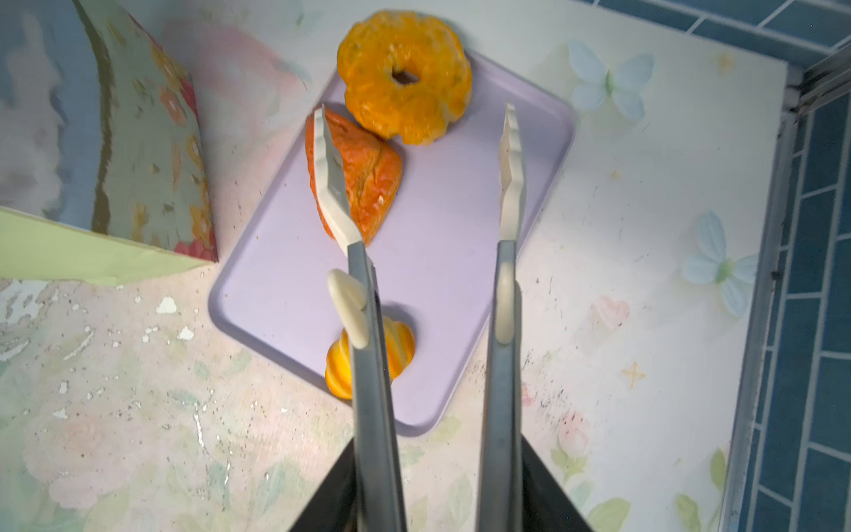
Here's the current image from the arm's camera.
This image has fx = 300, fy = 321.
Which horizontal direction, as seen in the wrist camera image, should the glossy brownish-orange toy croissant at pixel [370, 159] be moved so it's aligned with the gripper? Right.
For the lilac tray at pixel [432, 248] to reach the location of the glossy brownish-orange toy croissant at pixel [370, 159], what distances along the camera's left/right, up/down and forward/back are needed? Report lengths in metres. Left 0.061 m; up 0.079 m; back 0.034 m.
